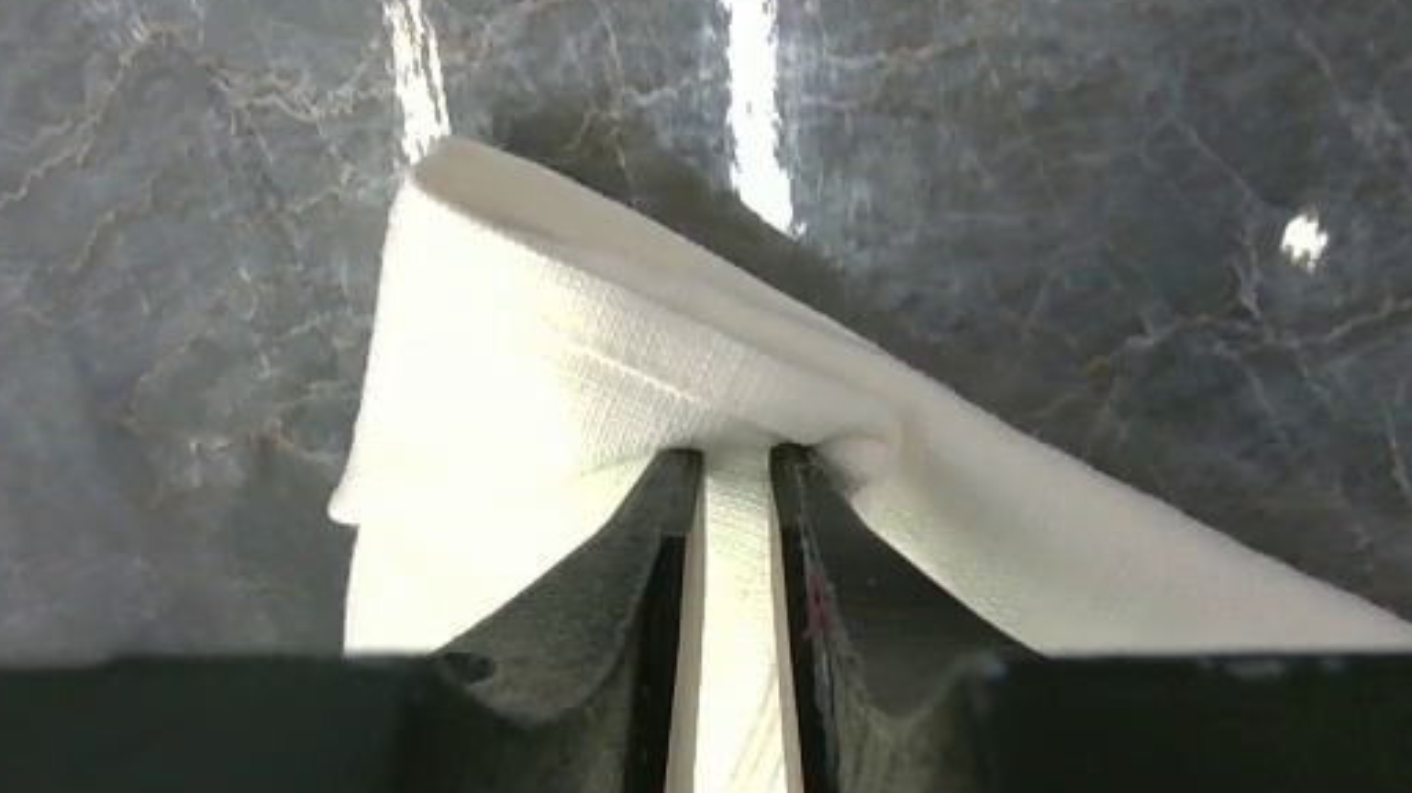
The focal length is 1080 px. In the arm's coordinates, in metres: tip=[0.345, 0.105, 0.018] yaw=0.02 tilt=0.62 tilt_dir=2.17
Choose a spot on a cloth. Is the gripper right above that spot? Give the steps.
Cloth: pixel (557, 340)
Going straight down, the gripper lands at: (746, 453)
Error right in the picture ≈ -0.029 m
Error up in the picture ≈ 0.014 m
Picture right, in the arm's axes = (cos(yaw), sin(yaw)) = (cos(0.02), sin(0.02)) = (1.000, 0.020)
Picture up, in the arm's axes = (-sin(yaw), cos(yaw)) = (-0.020, 1.000)
Move = error right · picture right + error up · picture up = -0.029 · (1.000, 0.020) + 0.014 · (-0.020, 1.000) = (-0.029, 0.013) m
Target = tip + move = (0.345, 0.105) + (-0.029, 0.013) = (0.316, 0.118) m
Length of the move = √((-0.029)² + 0.013²) = 0.032 m
Lined up (within 0.02 m)? 0.032 ≥ 0.02, so no
